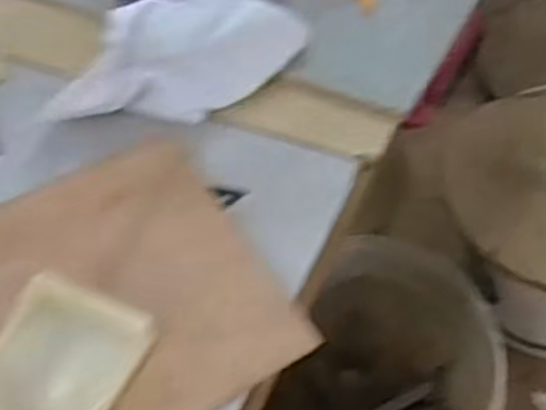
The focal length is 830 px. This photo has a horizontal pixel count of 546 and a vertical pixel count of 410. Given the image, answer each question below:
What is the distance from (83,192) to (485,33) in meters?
1.269

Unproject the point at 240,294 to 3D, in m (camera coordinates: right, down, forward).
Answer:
(-0.018, 0.048, 0.449)

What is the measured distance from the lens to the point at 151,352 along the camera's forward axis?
42.5 centimetres

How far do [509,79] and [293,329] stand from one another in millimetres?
1295

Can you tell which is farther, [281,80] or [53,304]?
[281,80]

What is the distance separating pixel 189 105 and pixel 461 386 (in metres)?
0.625

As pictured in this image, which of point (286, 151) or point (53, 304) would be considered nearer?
point (53, 304)

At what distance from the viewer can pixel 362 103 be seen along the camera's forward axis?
1.735 feet

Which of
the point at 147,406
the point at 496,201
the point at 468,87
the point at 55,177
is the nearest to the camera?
the point at 147,406

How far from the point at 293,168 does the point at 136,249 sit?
4.19 inches

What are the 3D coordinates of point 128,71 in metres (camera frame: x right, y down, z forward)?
(-0.089, -0.082, 0.508)

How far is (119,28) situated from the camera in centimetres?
49.6

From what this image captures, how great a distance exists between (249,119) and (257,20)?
62 millimetres

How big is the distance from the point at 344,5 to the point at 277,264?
221mm

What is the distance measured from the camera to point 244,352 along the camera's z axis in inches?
16.82

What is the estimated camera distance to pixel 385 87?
1.752 feet

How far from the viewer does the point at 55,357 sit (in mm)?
423

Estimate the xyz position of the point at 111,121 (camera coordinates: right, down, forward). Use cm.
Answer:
(-10.4, -5.4, 53.4)

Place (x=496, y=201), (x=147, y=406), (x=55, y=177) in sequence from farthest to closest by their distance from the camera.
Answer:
(x=496, y=201) > (x=55, y=177) > (x=147, y=406)

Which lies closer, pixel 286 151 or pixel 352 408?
pixel 286 151

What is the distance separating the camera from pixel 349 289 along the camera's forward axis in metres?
1.073

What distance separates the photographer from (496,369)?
89.8 cm

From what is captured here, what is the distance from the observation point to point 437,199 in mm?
1036
